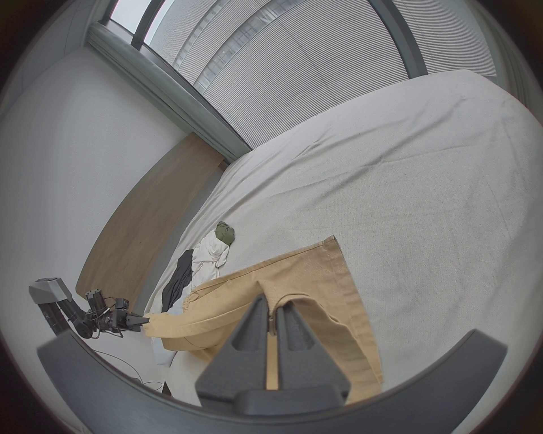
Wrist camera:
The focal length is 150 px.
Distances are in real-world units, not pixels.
The estimated distance from point [349, 275] to point [375, 287] is 4.2 cm.
Point [165, 143] lies at roughly 98.3 cm from the camera.
Along the camera's viewing axis, point [349, 275] is 19.7 cm out.
